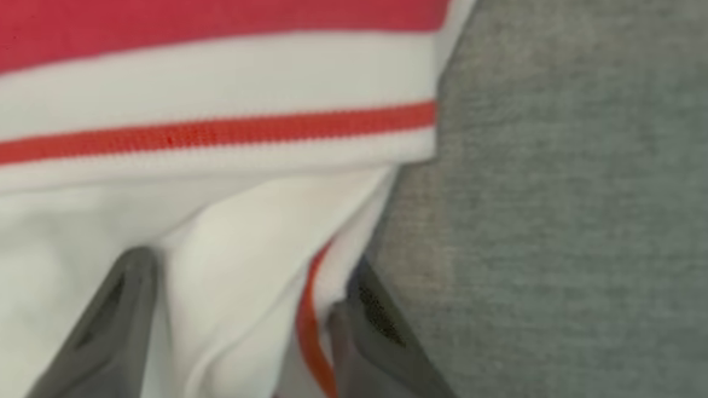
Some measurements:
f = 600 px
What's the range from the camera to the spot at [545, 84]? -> The depth is 0.085m.
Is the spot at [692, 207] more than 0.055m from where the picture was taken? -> Yes
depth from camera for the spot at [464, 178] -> Depth: 0.088m.
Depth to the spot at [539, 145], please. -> Approximately 0.086m.
